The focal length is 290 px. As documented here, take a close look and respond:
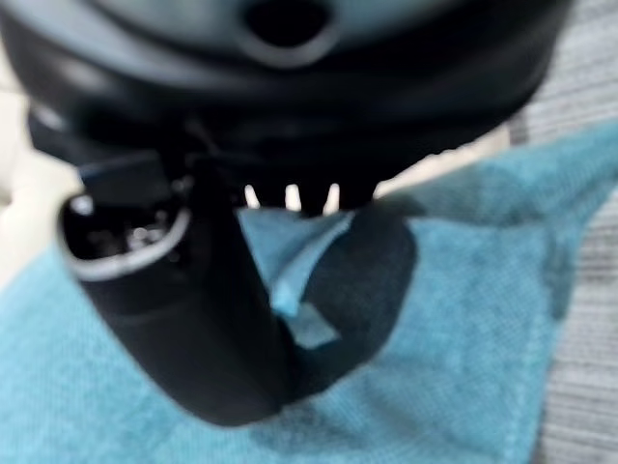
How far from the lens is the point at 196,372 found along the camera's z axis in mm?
82

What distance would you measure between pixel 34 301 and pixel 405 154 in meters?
0.113

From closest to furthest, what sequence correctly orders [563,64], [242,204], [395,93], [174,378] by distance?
[395,93] < [174,378] < [242,204] < [563,64]

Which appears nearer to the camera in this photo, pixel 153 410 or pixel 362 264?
pixel 153 410

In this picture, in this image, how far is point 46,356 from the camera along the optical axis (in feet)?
0.250

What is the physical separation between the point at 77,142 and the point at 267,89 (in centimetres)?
3.7

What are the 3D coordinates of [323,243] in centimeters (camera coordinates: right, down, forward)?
(0.7, 0.0, 12.5)

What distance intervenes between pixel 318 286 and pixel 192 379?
56mm

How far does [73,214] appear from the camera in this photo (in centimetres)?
6.5

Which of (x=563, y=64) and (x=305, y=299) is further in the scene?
(x=563, y=64)

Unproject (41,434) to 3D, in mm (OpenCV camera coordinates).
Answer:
(-66, 47, 71)

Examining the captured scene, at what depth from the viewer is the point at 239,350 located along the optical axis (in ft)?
0.283

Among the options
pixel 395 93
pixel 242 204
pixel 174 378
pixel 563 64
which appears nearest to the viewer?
pixel 395 93

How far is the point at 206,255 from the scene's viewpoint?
7.0 cm

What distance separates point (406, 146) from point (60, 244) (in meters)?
0.075

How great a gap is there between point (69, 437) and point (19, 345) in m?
0.027

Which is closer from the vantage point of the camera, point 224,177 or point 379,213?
point 224,177

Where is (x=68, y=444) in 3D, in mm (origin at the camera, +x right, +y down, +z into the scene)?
(-61, 51, 73)

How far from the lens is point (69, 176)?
1.592 feet

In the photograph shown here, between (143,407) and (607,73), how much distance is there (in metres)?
0.627

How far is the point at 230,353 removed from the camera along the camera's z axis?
0.085 m

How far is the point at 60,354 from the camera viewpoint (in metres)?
0.077

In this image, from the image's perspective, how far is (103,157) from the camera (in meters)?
0.056
